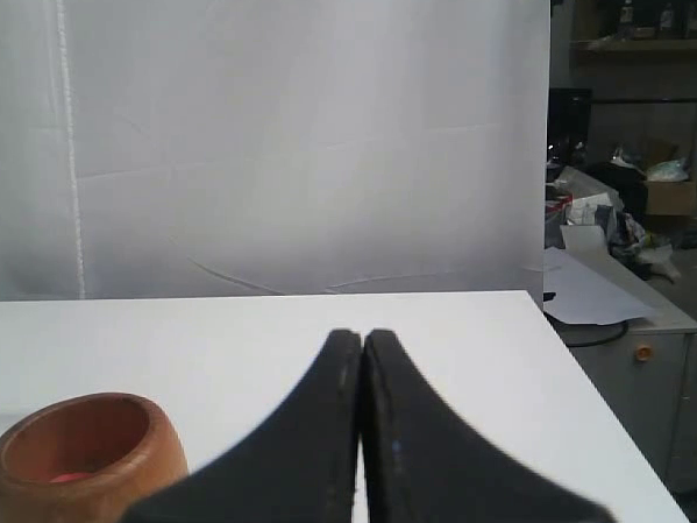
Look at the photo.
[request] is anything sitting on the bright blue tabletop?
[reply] The tabletop is white, not blue, and there's a round brown container on it.
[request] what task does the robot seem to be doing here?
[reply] Unclear, maybe something with the brown pot
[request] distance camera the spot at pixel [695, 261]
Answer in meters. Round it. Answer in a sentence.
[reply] The spot at pixel [695, 261] appears at a camera distance of 3.0 m.
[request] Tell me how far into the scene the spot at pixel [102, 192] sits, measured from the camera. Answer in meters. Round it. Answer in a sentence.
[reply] Measured from the camera, the spot at pixel [102, 192] is 0.8 m away.
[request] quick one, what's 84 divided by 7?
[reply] It's 12
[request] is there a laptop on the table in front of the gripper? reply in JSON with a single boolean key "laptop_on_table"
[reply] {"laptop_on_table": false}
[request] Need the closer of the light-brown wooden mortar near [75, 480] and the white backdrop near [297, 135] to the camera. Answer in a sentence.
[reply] For the light-brown wooden mortar near [75, 480] versus the white backdrop near [297, 135], closer to the camera is the light-brown wooden mortar.
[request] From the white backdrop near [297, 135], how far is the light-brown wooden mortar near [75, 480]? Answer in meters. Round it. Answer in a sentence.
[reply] The white backdrop near [297, 135] and the light-brown wooden mortar near [75, 480] are 0.6 m apart.
